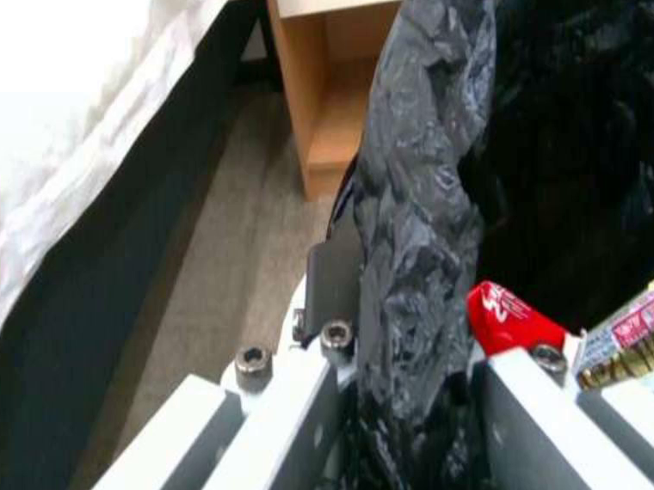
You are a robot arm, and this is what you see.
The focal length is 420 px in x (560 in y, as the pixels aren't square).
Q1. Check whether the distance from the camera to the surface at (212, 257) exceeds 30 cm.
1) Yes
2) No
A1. 1

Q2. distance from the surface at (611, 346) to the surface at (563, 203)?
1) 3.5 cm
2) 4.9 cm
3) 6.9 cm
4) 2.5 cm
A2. 3

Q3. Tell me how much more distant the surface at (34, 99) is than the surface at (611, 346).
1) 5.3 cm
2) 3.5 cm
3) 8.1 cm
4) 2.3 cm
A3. 1

